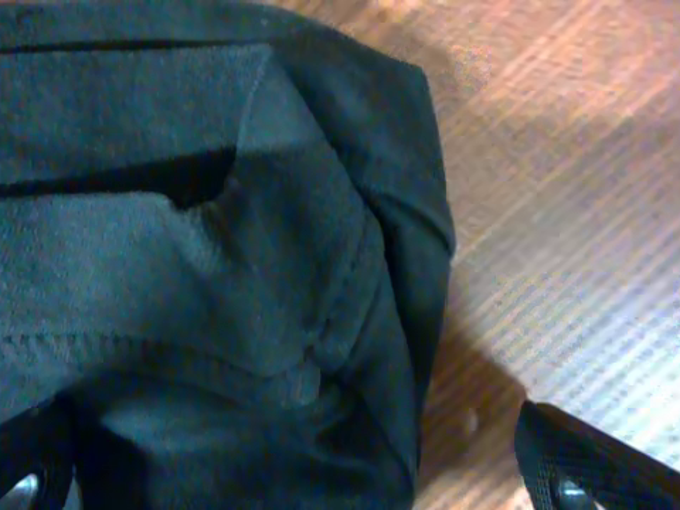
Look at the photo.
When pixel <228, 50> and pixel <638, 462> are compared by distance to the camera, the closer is pixel <638, 462>.
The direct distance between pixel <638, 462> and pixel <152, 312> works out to 0.084m.
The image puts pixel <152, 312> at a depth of 0.087m.
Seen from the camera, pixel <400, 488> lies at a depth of 0.093m.
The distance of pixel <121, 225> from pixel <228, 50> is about 0.042m.
